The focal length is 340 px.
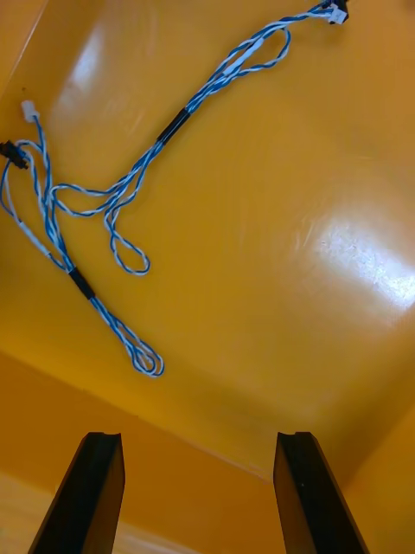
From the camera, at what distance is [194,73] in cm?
16.4

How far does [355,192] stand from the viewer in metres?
0.184

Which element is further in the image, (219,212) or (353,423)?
(353,423)

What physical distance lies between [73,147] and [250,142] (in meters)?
0.088

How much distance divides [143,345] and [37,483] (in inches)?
3.14

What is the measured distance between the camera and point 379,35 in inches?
6.50

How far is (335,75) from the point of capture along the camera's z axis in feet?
0.552

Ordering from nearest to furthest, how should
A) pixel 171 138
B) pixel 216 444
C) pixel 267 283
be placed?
pixel 171 138 < pixel 267 283 < pixel 216 444

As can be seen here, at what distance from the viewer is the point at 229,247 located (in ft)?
0.609

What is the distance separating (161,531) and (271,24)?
251 millimetres

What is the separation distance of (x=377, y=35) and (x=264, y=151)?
7.6cm

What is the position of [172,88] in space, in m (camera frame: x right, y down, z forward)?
(-0.013, -0.091, 0.165)

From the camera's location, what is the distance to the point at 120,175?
17.2cm

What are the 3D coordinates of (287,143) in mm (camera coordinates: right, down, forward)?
(45, -69, 175)

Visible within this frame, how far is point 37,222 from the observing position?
17.4cm

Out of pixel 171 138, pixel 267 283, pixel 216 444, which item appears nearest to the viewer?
pixel 171 138

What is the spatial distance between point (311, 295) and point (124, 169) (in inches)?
4.88

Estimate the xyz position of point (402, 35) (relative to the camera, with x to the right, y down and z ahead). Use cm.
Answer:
(9.9, -11.8, 16.6)

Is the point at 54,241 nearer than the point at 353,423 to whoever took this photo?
Yes

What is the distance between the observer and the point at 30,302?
0.185 meters

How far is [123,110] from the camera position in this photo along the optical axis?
6.50 inches

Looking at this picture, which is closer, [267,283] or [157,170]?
[157,170]

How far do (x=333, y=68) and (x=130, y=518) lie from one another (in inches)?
9.57
